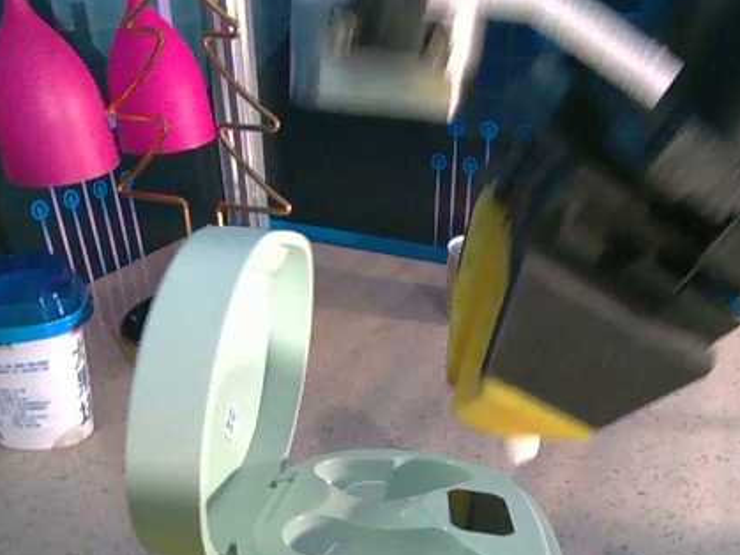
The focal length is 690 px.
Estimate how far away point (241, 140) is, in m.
0.815
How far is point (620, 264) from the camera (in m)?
0.159
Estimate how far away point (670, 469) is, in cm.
43.7
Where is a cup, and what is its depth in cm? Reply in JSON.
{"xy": [11, 315], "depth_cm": 40.5}
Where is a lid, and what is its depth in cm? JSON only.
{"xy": [226, 331], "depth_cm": 7.1}
